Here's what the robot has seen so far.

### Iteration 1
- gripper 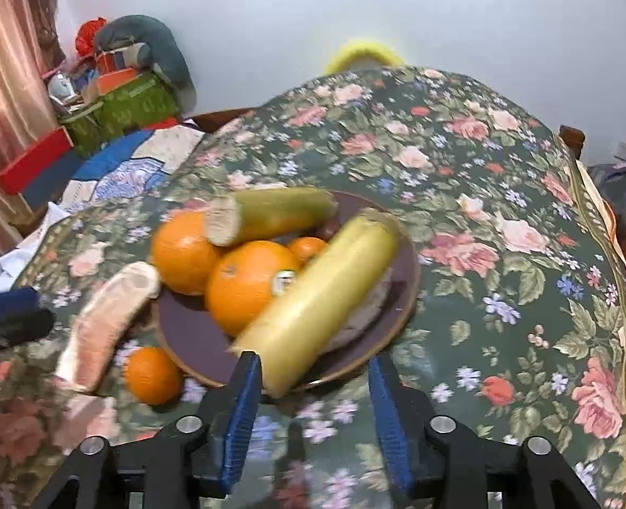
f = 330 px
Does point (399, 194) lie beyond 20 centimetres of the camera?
Yes
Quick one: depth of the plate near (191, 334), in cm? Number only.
21.4
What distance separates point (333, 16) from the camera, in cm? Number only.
110.9
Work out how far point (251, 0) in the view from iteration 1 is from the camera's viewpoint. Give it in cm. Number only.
111.9
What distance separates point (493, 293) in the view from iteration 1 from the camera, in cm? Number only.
21.0

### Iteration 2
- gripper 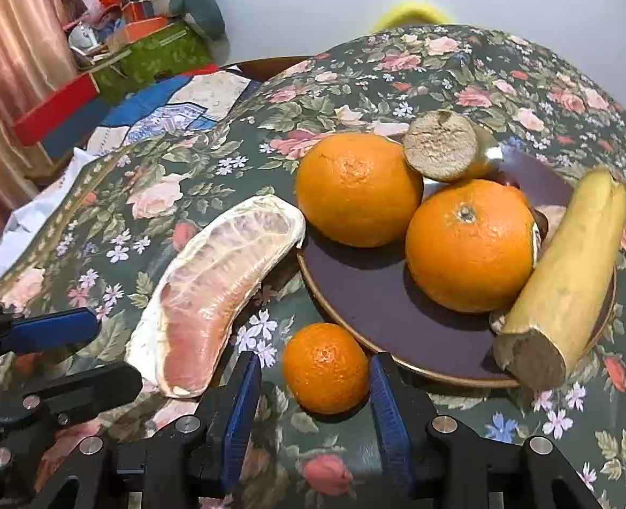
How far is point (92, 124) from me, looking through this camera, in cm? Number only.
80.6
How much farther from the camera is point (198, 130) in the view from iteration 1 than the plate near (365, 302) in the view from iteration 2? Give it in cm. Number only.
77.7
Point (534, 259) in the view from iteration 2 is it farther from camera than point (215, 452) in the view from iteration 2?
Yes

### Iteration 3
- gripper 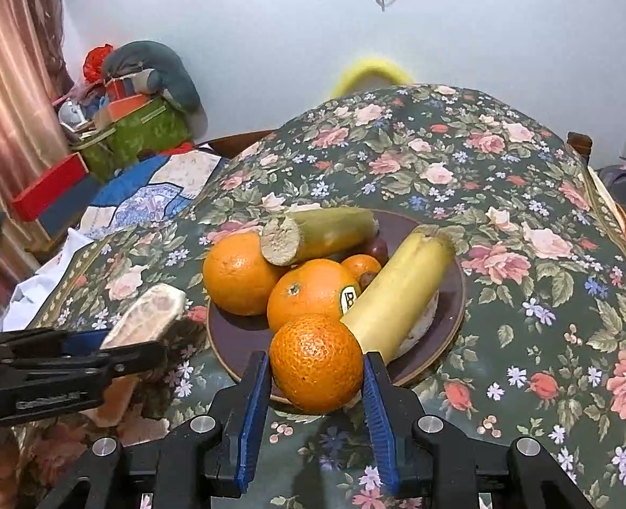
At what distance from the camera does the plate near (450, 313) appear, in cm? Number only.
20.1
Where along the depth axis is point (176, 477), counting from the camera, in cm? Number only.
5.4
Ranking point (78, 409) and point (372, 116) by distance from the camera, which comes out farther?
point (372, 116)
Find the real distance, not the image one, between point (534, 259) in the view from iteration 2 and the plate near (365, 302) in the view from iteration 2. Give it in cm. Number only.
8.1
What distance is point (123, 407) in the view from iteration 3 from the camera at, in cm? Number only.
17.2
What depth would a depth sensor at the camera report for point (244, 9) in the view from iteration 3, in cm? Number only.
116.4
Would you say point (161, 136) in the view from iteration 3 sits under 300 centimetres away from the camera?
Yes
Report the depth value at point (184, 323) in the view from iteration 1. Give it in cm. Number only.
22.2
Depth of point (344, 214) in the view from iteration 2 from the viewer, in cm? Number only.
15.3
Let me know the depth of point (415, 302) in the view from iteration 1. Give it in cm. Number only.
21.0
